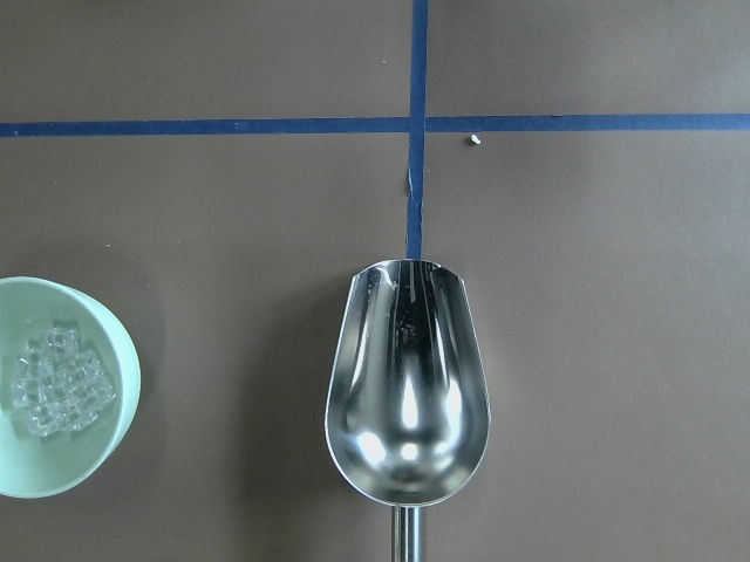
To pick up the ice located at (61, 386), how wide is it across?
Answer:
Roughly 0.067 m.
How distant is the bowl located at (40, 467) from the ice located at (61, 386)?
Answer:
Roughly 0.054 m.
